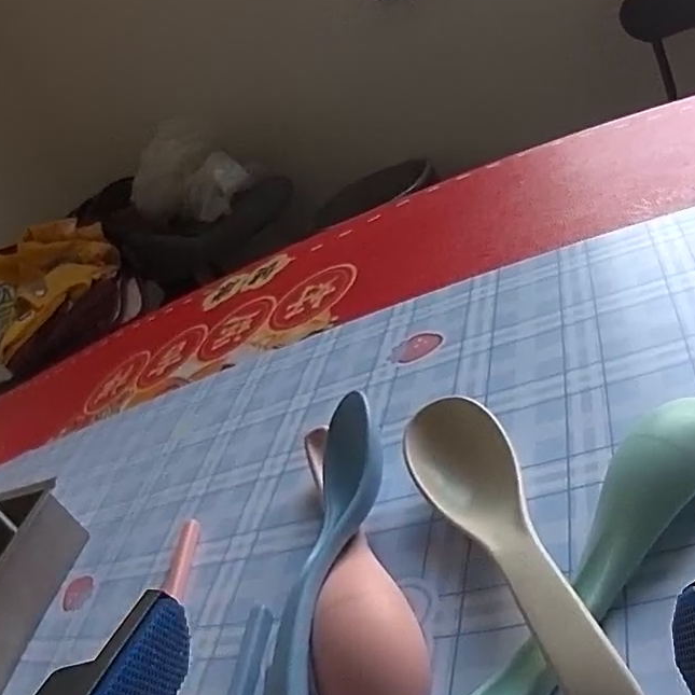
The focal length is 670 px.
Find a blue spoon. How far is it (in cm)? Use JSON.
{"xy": [355, 449], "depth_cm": 24.5}
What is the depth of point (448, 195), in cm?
50.0
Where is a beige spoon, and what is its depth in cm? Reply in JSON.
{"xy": [462, 459], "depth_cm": 23.3}
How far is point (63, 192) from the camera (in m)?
1.223
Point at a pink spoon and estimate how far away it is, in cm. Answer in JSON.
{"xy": [366, 639], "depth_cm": 18.4}
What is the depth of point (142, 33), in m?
1.098
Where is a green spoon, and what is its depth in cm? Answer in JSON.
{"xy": [678, 449], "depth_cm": 18.5}
